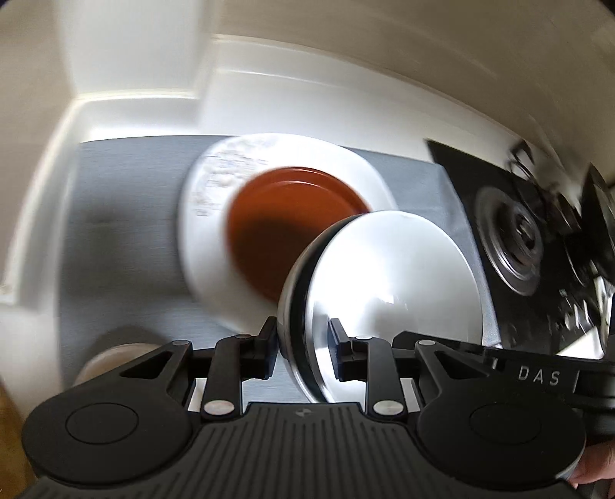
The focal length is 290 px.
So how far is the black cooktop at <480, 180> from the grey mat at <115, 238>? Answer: 56.6 centimetres
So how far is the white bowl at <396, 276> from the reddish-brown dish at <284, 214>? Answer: 14.1 centimetres
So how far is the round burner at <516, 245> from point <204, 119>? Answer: 49.6 centimetres
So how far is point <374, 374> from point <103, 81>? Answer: 36.0 centimetres
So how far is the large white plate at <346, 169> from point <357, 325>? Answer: 19.6 centimetres
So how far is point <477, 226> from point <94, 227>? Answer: 51.3 centimetres
